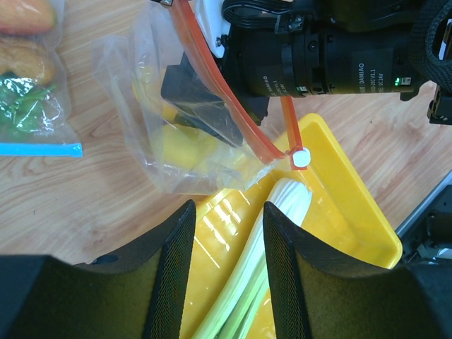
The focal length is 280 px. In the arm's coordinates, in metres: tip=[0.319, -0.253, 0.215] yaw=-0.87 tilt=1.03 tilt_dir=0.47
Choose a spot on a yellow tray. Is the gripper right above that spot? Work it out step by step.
Yellow tray: pixel (367, 212)
Spot straight below the gripper: (172, 207)
Gap right in the image ≈ 0.268 m
Gap up in the image ≈ -0.006 m
Image right, in the arm's axes = (cos(yaw), sin(yaw)) = (cos(-0.87), sin(-0.87)) = (0.645, -0.764)
Image up, in the arm's axes = (-sin(yaw), cos(yaw)) = (0.764, 0.645)
Move = gap right × image right + gap up × image up = 0.268 × (0.645, -0.764) + (-0.006) × (0.764, 0.645) = (0.168, -0.209) m
New position = tip + move = (0.319, -0.253) + (0.168, -0.209) = (0.487, -0.462) m
Length of the move = √(0.168² + (-0.209)²) = 0.268 m
Lined up (within 0.02 m)? 0.268 ≥ 0.02, so no
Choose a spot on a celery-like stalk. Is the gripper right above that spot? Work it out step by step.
Celery-like stalk: pixel (289, 201)
Spot straight below the gripper: (172, 207)
Gap right in the image ≈ 0.141 m
Gap up in the image ≈ 0.008 m
Image right, in the arm's axes = (cos(yaw), sin(yaw)) = (cos(-0.87), sin(-0.87)) = (0.645, -0.764)
Image up, in the arm's axes = (-sin(yaw), cos(yaw)) = (0.764, 0.645)
Move = gap right × image right + gap up × image up = 0.141 × (0.645, -0.764) + 0.008 × (0.764, 0.645) = (0.097, -0.103) m
New position = tip + move = (0.319, -0.253) + (0.097, -0.103) = (0.416, -0.356) m
Length of the move = √(0.097² + (-0.103)²) = 0.141 m
Lined up (within 0.02 m)? 0.141 ≥ 0.02, so no
